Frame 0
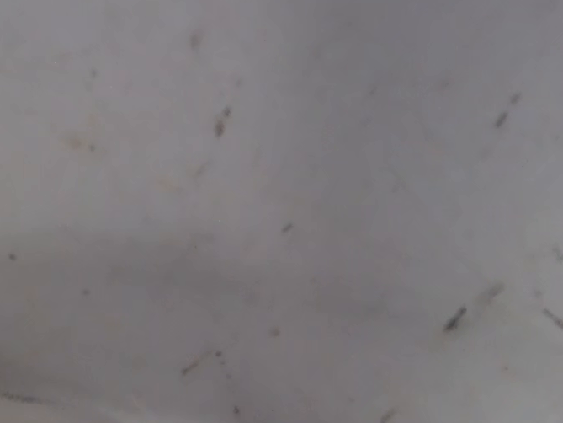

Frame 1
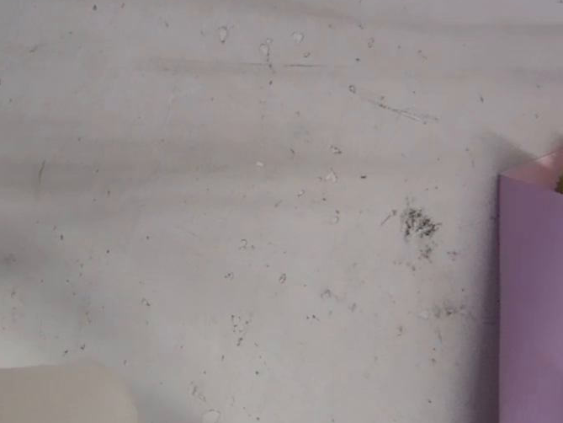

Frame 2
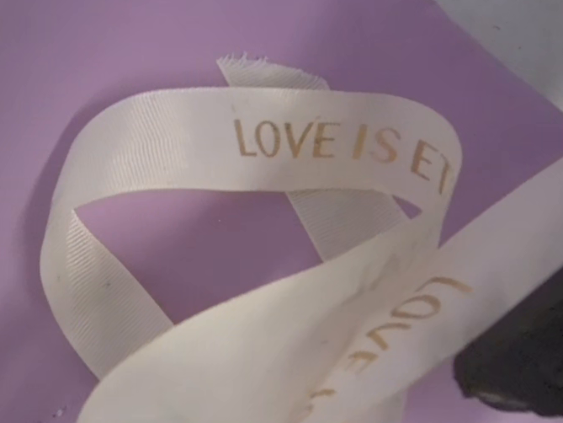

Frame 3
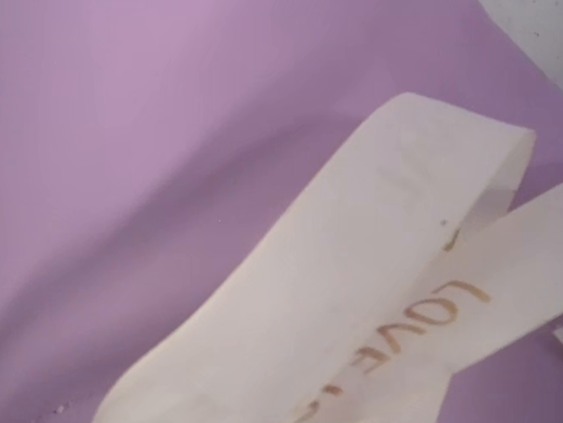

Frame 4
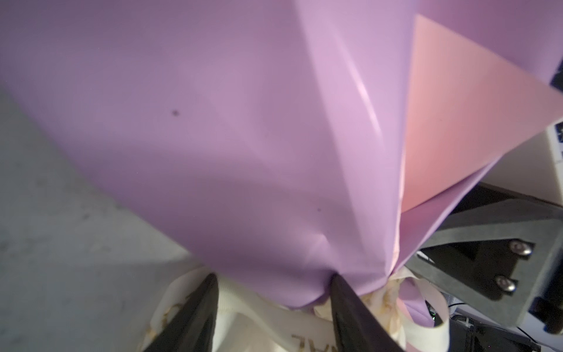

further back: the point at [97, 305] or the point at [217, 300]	the point at [217, 300]
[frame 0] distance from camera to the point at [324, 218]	0.085 metres
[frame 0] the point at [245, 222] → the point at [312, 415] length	0.033 metres
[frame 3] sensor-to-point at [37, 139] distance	0.143 metres
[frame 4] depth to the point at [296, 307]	0.096 metres
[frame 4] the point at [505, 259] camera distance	0.111 metres
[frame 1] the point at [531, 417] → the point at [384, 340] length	0.057 metres
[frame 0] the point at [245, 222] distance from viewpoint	0.081 metres
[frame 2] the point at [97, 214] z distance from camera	0.149 metres
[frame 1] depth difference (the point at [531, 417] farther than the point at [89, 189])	0.048 metres
